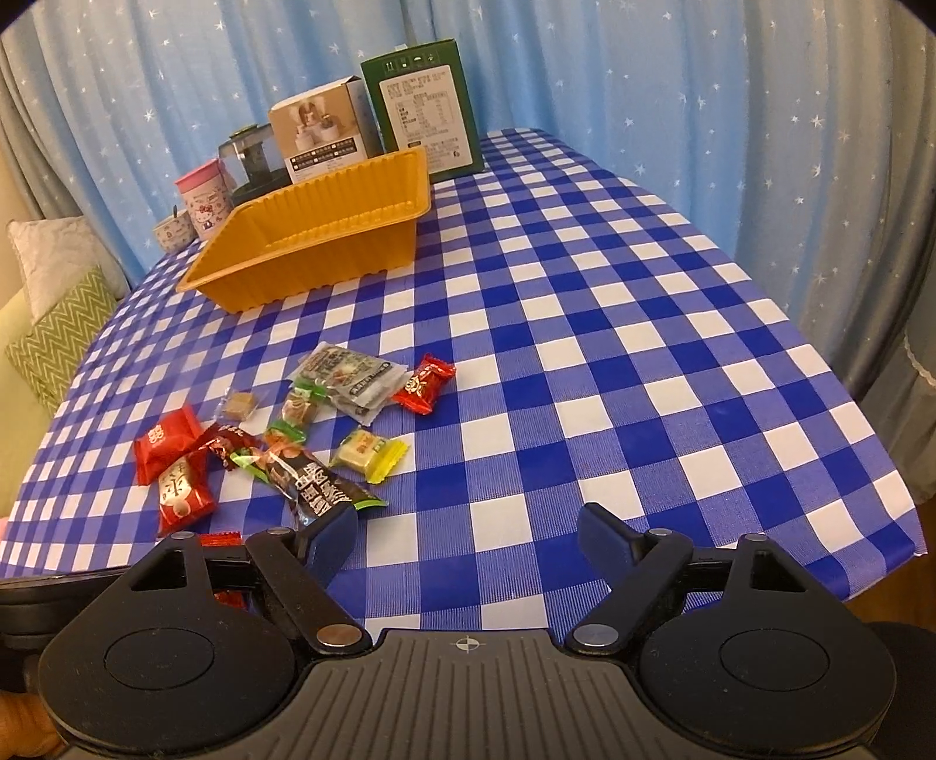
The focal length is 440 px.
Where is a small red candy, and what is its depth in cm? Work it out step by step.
Position in the image: (420, 391)
Edges: (408, 408), (444, 362)
Size in the image = sqrt((444 - 408)^2 + (408 - 362)^2) = 58 px
Physical size ≈ 3.6 cm
Distance from the camera = focal length * physical size / size in the image = 440 * 3.6 / 58 = 27.3 cm
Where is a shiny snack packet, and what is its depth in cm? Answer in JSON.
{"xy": [176, 431], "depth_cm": 28.0}
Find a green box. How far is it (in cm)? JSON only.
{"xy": [417, 88], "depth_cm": 45.5}
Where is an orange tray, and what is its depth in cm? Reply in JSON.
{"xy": [281, 233], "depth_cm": 51.6}
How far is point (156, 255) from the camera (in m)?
1.105
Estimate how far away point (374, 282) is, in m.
0.396
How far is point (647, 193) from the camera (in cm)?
43.0
